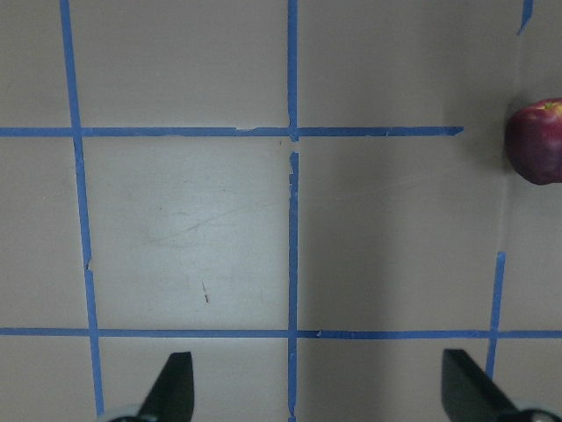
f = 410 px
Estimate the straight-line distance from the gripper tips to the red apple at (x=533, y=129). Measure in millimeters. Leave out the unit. 349
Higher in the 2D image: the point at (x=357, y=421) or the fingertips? the fingertips
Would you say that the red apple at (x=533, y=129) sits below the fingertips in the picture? no
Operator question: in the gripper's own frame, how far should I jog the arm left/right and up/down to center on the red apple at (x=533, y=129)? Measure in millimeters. 225 to the right and 110 up
